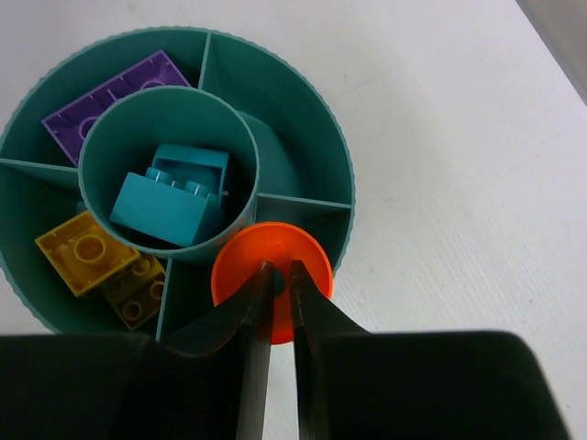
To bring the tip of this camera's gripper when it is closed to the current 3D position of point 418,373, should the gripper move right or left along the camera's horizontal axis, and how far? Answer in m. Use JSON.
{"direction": "right", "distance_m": 0.016}

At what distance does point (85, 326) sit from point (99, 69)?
115 millimetres

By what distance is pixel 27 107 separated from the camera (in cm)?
14.9

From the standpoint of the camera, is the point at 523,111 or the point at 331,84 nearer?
the point at 331,84

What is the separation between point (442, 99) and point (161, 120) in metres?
0.229

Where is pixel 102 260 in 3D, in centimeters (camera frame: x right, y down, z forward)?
(-8.8, 1.7, 16.5)

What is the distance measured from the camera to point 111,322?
171 millimetres

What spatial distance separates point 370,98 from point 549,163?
157mm

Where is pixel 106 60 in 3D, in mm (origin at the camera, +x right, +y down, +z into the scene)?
(-85, -74, 163)

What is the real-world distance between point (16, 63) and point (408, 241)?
299mm

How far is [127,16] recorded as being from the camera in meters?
0.262

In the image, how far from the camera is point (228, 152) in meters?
0.164

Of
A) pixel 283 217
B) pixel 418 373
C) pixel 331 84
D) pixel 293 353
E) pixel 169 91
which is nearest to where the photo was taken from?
pixel 418 373

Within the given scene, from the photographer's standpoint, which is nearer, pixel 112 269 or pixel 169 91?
pixel 169 91

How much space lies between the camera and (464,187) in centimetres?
27.6

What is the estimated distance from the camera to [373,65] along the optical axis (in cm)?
28.4

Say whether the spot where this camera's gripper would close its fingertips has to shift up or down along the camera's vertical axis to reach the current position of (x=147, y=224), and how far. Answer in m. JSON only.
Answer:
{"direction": "up", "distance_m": 0.019}

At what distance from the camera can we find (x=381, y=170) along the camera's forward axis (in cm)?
26.9

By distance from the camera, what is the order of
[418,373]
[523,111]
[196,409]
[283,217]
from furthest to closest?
[523,111], [283,217], [196,409], [418,373]

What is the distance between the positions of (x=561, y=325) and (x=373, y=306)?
147 mm

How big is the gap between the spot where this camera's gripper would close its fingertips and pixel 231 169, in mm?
54

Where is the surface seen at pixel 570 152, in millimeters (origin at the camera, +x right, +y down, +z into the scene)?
(228, -58, 296)

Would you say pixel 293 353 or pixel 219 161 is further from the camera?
pixel 293 353

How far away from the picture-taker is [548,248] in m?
0.277

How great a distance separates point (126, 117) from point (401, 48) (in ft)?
0.780

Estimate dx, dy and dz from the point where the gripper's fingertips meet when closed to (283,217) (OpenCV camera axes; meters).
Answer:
(0.000, -0.022, 0.028)

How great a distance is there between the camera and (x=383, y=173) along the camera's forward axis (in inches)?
10.58
